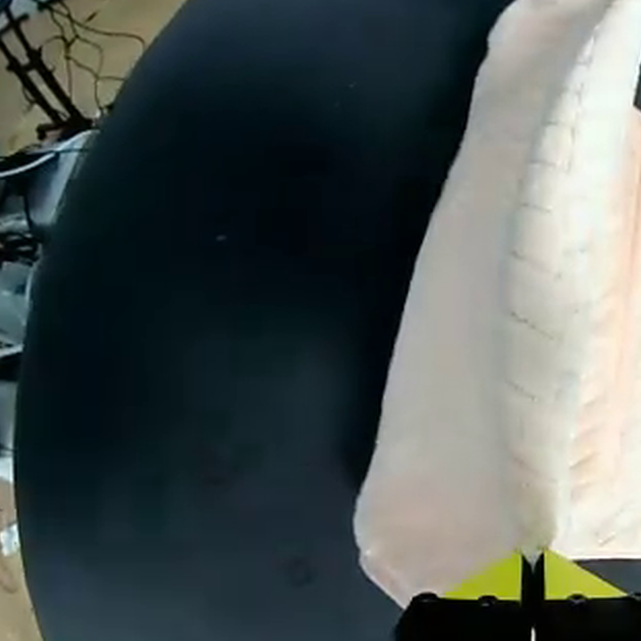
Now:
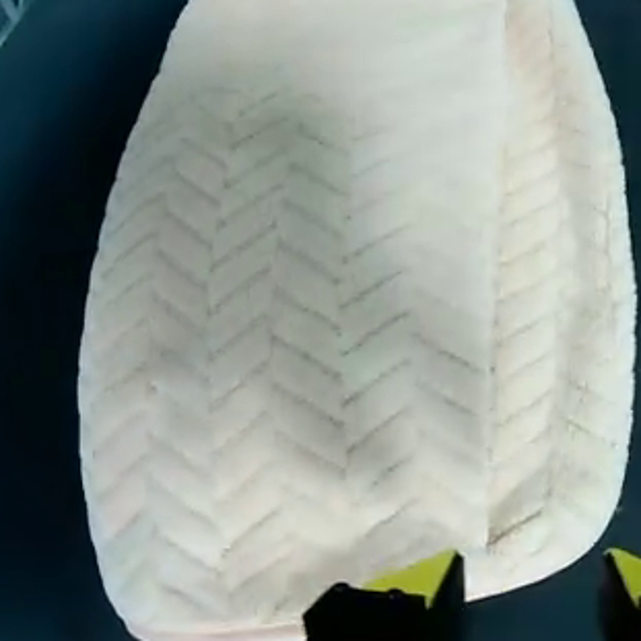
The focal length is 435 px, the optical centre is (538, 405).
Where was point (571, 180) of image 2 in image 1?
out of view
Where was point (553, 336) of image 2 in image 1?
out of view
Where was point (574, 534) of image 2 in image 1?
out of view
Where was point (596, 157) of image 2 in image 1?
out of view
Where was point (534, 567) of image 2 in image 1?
out of view
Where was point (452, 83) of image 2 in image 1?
out of view
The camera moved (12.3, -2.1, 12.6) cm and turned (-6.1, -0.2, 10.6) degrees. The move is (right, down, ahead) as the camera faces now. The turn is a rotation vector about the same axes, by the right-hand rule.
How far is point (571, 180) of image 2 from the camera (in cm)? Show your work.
In image 1: out of view, so can't triangulate
Depth ≈ 18.3 cm
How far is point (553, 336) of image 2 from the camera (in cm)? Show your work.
In image 1: out of view, so can't triangulate
Depth ≈ 18.0 cm
